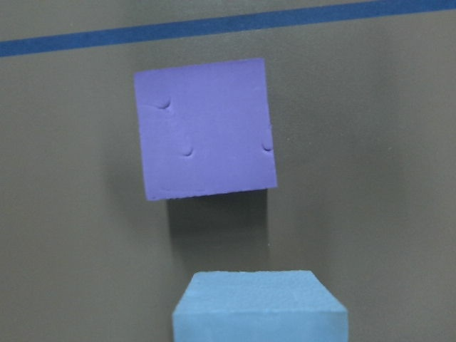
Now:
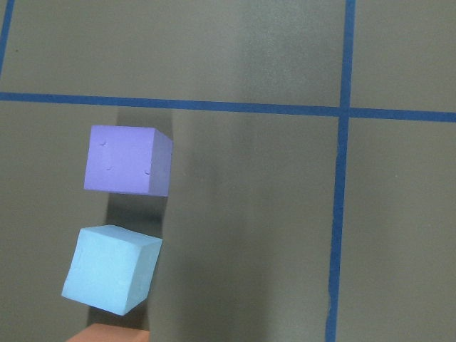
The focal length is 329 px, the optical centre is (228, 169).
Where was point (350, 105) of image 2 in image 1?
out of view
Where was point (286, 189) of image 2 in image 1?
out of view
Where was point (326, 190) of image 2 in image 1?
out of view
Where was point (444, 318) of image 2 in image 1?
out of view
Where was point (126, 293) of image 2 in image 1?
out of view
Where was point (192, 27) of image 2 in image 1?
out of view
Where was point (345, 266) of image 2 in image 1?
out of view
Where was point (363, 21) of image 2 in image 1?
out of view
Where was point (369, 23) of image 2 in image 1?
out of view
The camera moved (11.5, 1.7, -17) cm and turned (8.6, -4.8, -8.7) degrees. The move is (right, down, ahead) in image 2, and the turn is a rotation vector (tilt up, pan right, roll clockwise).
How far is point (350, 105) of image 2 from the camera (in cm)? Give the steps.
In image 1: out of view, so can't triangulate
Depth by eye ≈ 34.0 cm
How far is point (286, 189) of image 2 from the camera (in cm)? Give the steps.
In image 1: out of view, so can't triangulate
Depth by eye ≈ 33.7 cm
